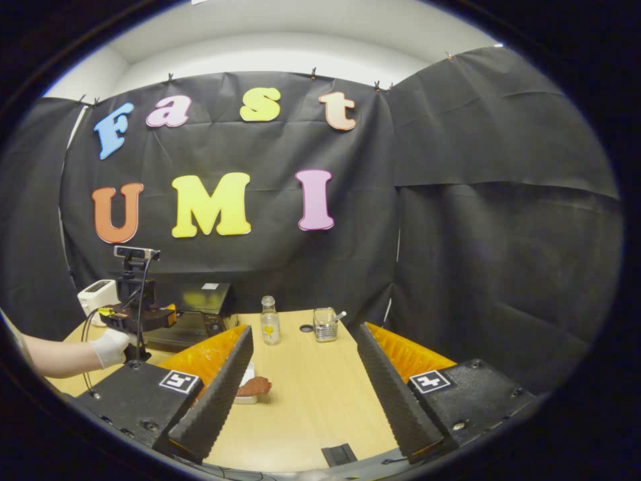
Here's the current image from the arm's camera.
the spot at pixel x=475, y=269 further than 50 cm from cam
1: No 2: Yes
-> 2
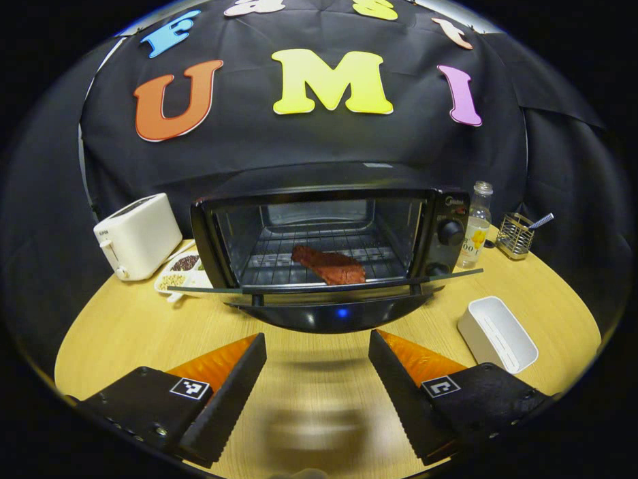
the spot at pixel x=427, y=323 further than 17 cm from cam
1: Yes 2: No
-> 1
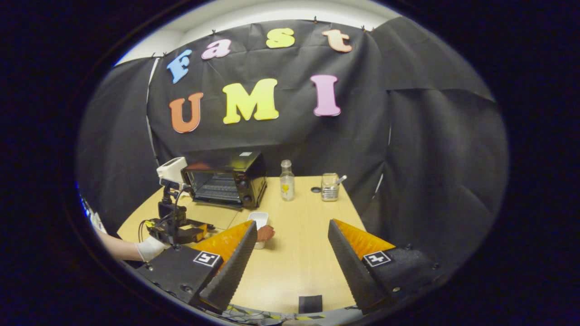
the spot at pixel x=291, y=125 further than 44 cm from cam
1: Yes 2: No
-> 1
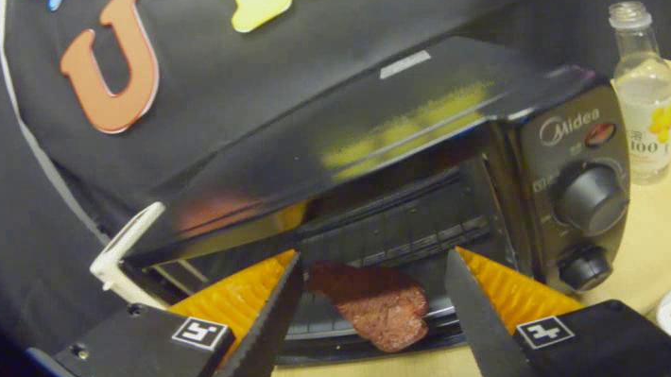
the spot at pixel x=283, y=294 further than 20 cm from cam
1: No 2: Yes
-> 1
